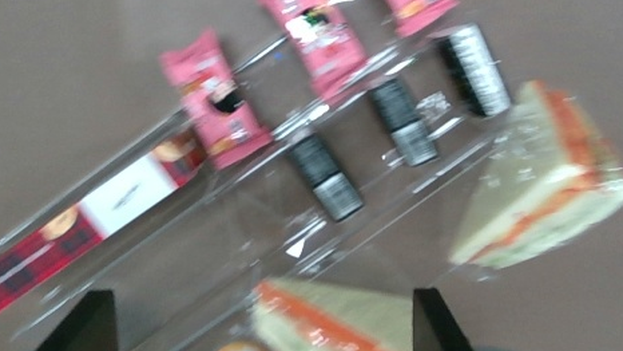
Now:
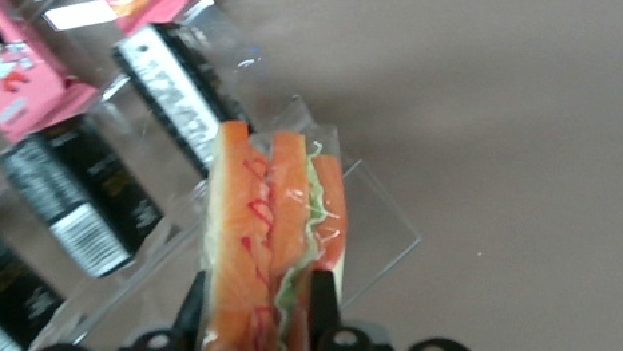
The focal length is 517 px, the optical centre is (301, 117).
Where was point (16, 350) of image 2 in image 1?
[360, 203]
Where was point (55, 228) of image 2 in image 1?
[397, 133]
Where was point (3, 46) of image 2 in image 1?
[330, 26]
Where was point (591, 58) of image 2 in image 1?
out of view
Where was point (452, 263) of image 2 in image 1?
hidden
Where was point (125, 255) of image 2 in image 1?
[432, 154]
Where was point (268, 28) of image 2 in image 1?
hidden
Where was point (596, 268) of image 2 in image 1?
out of view
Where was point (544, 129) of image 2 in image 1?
out of view
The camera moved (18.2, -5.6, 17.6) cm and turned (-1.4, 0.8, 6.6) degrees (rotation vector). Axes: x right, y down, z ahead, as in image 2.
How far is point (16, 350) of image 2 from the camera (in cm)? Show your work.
In image 1: (360, 203)
Lens distortion: small
Without the rotation = (360, 203) rotated by (1.4, -0.8, -6.6) degrees = (361, 183)
Parallax in x = 361 - 16 = 345 px
Pixels from centre = 361 - 301 = 60 px
Depth = (focal length * move right - pixels from centre * move ahead) / parallax = (517 * 18.2 - 60 * 17.6) / 345 = (9409.4 - 1056) / 345 = 8353.4 / 345 = 24.2 cm
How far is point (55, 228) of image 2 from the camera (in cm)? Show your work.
In image 1: (397, 133)
Lens distortion: small
Without the rotation = (397, 133) rotated by (1.4, -0.8, -6.6) degrees = (390, 110)
Parallax in x = 390 - 55 = 335 px
Pixels from centre = 390 - 301 = 89 px
Depth = (focal length * move right - pixels from centre * move ahead) / parallax = (517 * 18.2 - 89 * 17.6) / 335 = (9409.4 - 1566.4) / 335 = 7843 / 335 = 23.4 cm
